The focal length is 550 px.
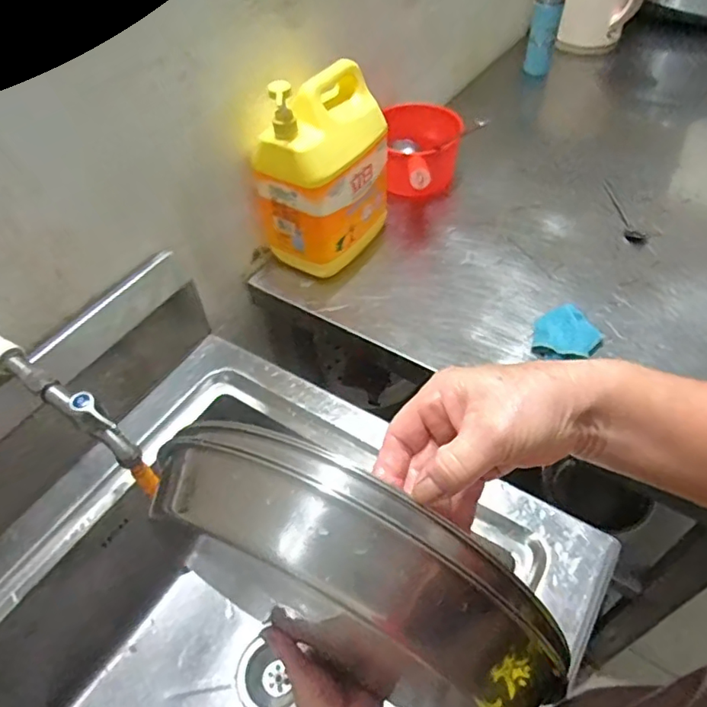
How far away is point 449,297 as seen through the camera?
83.9 centimetres

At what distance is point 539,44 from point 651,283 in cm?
72.4

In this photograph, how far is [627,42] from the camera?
1548 millimetres

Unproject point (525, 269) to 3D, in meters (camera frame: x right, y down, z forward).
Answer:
(0.274, -0.134, 0.878)

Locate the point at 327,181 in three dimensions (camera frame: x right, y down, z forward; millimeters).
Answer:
(-36, -243, 777)

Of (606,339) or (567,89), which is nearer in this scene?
(606,339)

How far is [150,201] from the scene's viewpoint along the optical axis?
70.6 cm

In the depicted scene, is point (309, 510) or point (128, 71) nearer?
point (309, 510)

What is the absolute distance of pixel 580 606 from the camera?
22.10 inches

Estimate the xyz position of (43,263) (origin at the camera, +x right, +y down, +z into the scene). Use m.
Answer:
(-0.350, -0.101, 0.620)

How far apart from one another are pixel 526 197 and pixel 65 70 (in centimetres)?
74.4

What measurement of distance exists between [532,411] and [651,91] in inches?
70.74

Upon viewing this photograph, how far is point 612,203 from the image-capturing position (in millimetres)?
968

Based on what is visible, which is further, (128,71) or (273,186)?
(273,186)

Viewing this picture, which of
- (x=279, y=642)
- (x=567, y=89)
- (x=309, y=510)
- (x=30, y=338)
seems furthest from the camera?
(x=567, y=89)

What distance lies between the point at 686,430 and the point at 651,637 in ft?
3.669

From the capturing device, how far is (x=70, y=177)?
0.628 metres

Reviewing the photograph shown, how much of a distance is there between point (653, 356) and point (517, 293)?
0.207 metres

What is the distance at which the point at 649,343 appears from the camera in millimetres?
767

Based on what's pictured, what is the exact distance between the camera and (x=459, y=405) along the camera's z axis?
31.1cm

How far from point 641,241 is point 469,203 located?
0.957ft

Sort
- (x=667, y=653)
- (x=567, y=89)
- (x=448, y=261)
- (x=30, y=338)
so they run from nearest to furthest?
(x=30, y=338) → (x=448, y=261) → (x=667, y=653) → (x=567, y=89)

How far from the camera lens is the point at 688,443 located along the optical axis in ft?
0.990
